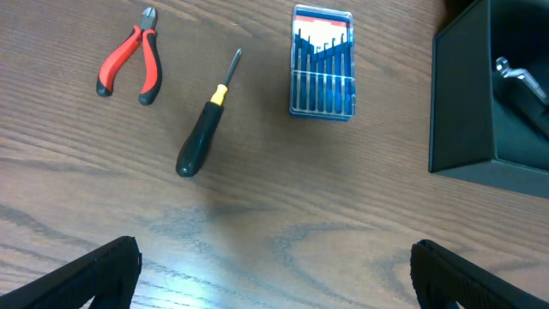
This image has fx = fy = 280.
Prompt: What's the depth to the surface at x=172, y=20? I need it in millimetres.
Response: It's 304mm away.

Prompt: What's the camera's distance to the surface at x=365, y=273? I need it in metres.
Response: Maybe 0.274m.

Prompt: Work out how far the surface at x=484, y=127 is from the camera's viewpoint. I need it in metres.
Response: Estimated at 0.251m.

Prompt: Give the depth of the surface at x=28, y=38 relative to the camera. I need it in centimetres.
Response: 27.4cm, roughly.

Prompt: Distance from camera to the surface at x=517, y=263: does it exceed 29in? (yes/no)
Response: no

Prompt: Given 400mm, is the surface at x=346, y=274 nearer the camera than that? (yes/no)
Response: yes

